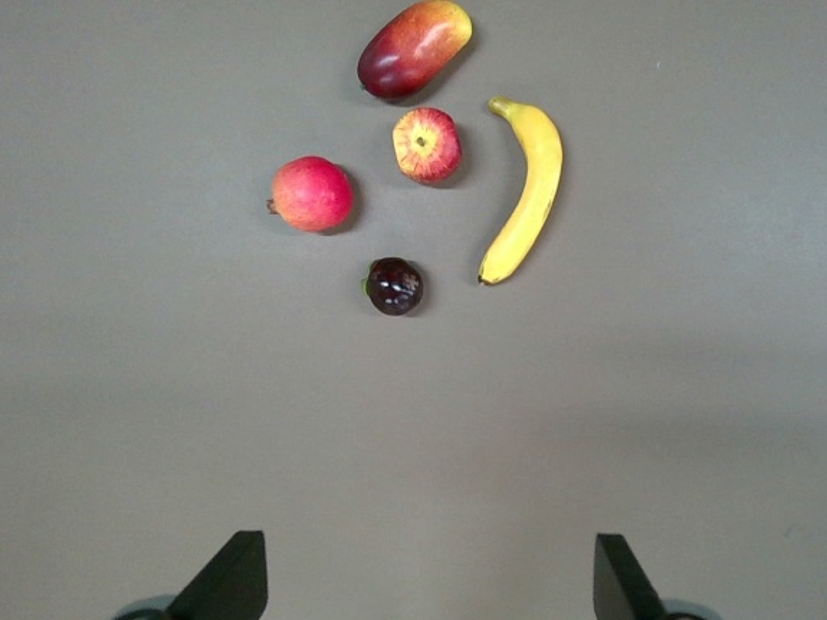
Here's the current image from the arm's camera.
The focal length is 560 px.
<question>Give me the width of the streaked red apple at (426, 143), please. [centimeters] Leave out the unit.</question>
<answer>6.1</answer>
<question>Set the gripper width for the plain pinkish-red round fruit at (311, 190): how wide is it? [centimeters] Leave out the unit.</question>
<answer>8.0</answer>
